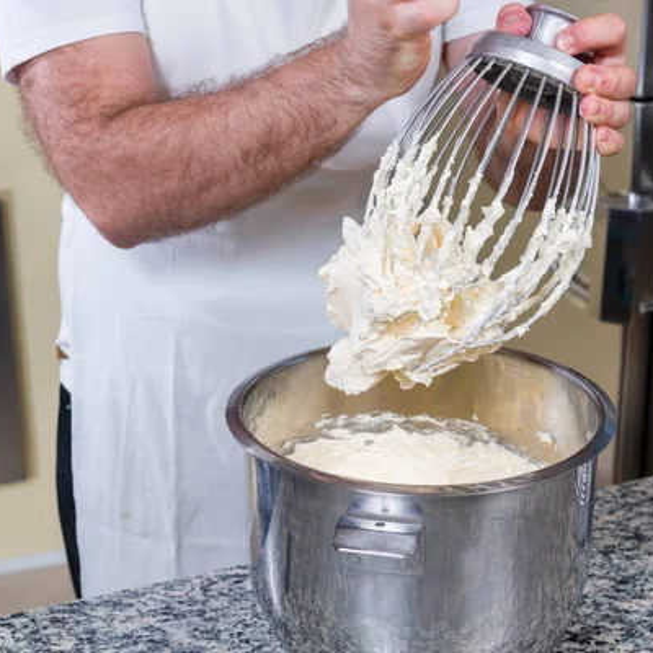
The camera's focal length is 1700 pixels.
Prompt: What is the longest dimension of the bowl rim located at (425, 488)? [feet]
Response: about 1.1 ft

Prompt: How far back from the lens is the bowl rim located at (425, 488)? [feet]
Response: about 4.6 ft

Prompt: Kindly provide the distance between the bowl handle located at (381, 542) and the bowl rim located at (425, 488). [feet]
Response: about 0.2 ft

